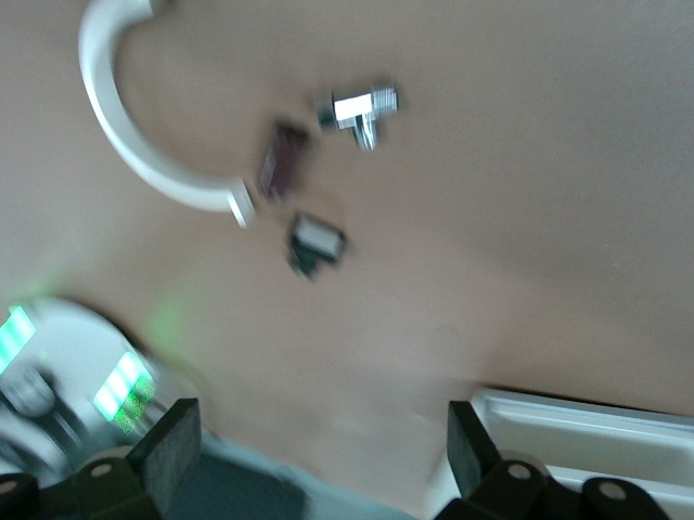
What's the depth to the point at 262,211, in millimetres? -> 392 millimetres.
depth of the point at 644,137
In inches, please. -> 11.5 inches.
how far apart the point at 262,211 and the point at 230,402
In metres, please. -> 0.385 metres.
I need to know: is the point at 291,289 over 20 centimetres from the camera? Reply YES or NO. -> YES.
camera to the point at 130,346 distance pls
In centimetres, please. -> 56.6 centimetres.
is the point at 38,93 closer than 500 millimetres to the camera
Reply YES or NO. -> YES.
